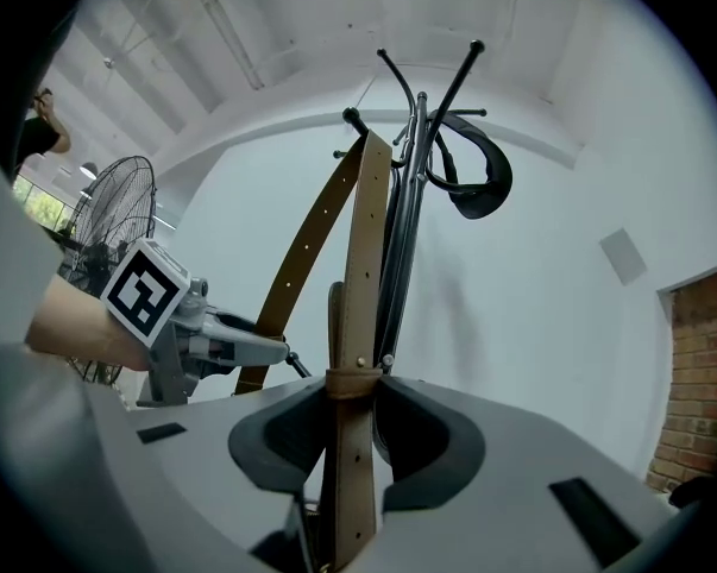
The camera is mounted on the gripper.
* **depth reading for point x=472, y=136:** 0.227 m
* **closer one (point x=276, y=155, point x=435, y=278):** point x=435, y=278
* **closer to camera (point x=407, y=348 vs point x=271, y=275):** point x=407, y=348
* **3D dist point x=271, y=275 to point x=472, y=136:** 0.649 m
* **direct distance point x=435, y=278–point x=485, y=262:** 0.169 m
